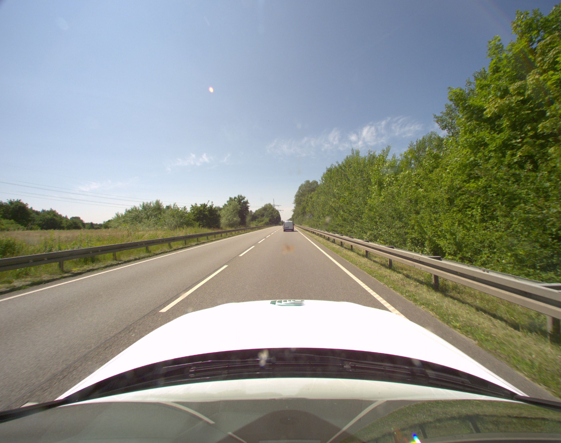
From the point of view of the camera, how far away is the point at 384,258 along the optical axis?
6.93m

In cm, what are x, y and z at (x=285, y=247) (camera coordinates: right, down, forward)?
(4, 162, 1286)

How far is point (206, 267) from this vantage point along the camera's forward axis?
714 centimetres

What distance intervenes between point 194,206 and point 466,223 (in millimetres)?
33647

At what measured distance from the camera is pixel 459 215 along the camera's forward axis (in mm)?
6911

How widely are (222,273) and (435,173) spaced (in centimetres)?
921

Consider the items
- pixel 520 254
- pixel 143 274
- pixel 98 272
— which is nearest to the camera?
pixel 520 254

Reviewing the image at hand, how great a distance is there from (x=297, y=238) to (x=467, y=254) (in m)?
13.5

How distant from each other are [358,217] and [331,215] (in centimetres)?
622

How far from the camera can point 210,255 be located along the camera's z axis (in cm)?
997

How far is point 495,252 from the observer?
17.1 ft

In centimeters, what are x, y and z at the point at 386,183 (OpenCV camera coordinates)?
(657, -229, 1345)

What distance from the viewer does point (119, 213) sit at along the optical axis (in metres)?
40.8

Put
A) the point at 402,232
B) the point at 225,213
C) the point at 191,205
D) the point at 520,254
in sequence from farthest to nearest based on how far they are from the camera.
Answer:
1. the point at 225,213
2. the point at 191,205
3. the point at 402,232
4. the point at 520,254

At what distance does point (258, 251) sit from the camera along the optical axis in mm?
10914

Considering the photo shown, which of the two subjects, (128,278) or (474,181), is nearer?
(128,278)

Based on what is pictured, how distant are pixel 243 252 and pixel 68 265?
20.4 ft

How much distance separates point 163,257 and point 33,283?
4.28 m

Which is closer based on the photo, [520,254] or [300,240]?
[520,254]

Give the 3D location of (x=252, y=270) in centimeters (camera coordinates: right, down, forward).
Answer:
(-103, 159, 667)

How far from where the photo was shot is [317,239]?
58.0ft

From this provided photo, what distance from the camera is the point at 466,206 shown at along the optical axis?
23.3ft

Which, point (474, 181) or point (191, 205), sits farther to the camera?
point (191, 205)
